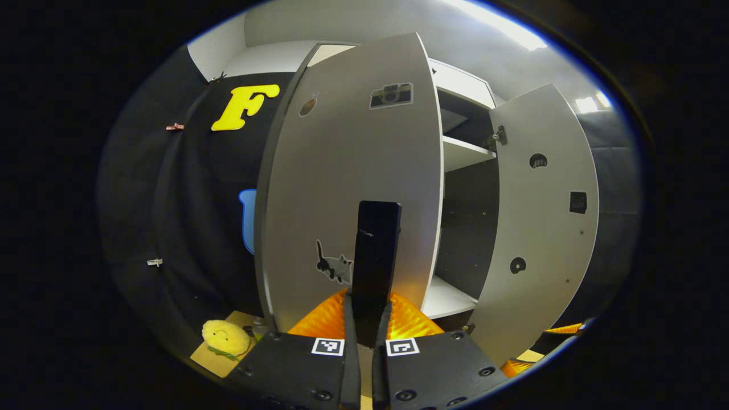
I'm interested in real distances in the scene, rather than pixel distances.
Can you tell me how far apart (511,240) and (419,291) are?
333mm

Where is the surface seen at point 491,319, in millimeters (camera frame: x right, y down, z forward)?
(310, 308, 277)

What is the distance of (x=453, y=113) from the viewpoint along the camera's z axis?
418 millimetres

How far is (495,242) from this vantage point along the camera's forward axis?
34.8 cm

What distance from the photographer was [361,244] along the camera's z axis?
0.105 metres

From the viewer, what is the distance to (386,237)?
0.331ft

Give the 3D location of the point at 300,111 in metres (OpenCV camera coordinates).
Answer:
(-0.085, -0.148, 0.205)

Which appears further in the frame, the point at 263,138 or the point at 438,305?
the point at 263,138

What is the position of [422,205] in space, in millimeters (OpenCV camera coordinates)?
(42, -2, 125)

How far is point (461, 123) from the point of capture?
0.492 m

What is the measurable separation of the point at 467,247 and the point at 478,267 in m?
0.084

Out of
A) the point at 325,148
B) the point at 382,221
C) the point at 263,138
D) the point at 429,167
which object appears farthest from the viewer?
the point at 263,138

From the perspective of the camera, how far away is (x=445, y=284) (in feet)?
1.681

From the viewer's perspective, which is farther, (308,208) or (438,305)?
(438,305)

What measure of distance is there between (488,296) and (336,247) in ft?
1.395

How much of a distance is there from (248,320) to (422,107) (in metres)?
0.983

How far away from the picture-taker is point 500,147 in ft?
1.093

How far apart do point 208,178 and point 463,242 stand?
946mm

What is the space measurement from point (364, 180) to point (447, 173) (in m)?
0.579

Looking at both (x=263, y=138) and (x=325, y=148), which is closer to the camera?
(x=325, y=148)

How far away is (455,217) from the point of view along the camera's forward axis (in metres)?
0.554

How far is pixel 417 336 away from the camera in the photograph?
65 millimetres

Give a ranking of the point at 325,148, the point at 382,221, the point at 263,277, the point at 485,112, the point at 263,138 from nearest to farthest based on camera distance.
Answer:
the point at 382,221
the point at 325,148
the point at 263,277
the point at 485,112
the point at 263,138
